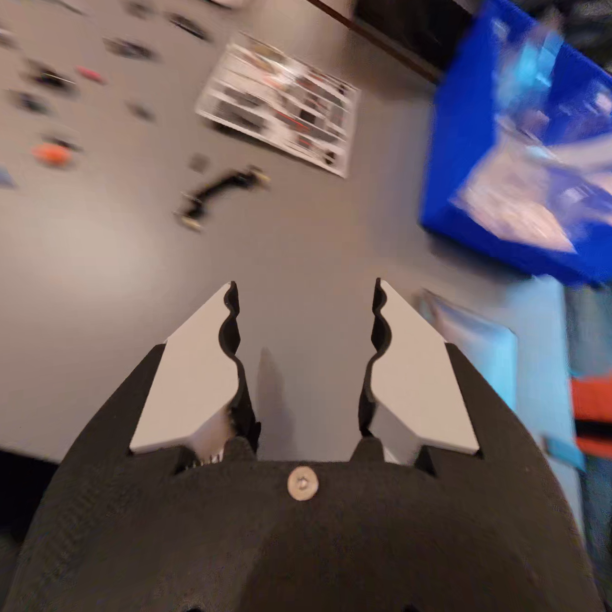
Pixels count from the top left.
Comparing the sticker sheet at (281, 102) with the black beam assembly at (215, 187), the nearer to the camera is the black beam assembly.
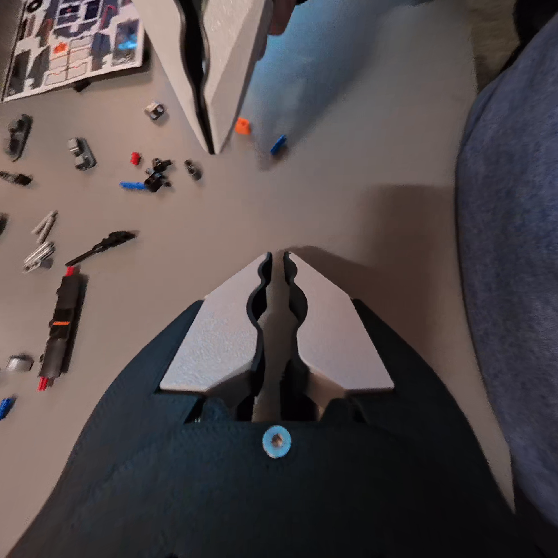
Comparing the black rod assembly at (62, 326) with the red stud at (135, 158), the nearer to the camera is the black rod assembly.
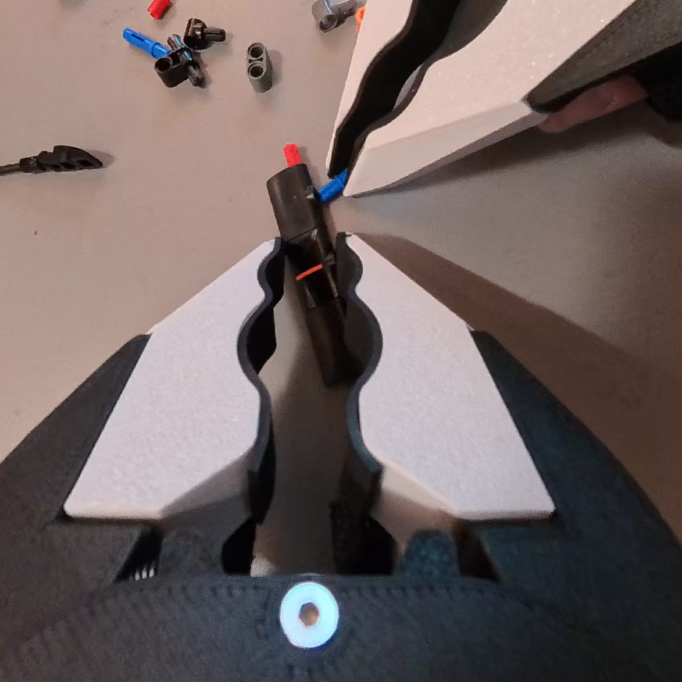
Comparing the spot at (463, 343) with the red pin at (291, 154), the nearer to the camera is the spot at (463, 343).
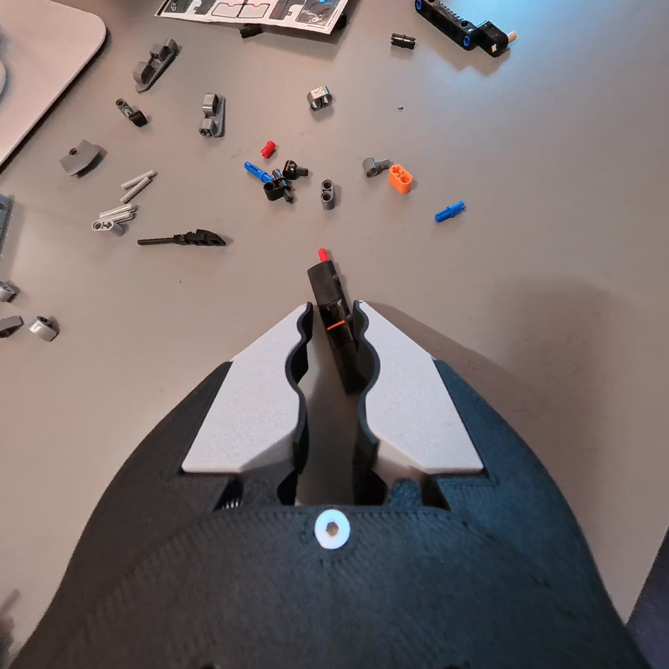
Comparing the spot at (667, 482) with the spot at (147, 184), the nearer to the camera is the spot at (667, 482).
